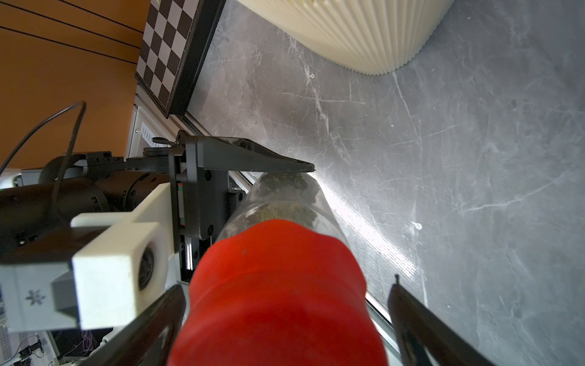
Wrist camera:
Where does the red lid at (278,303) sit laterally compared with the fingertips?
0.2 centimeters left

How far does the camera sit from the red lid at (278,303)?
~4.9 centimeters

